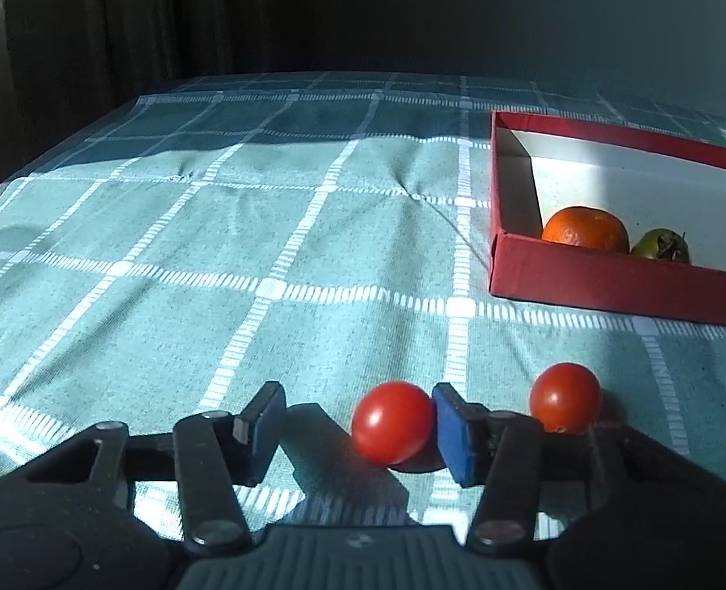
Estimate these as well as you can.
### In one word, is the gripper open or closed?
Open

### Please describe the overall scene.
A dark two-fingered gripper is positioned over a surface covered with a blue-green cloth bearing a white grid pattern. Two shiny red, tomato-like items rest on the cloth near the gripper, and a red box with a pale interior at the right holds an orange item and a green one. Bright light falls across the cloth, while the background is dark.

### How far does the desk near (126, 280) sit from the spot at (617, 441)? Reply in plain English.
roughly 23.3 centimeters

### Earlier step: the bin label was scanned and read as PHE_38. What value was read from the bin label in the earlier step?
PHE_38

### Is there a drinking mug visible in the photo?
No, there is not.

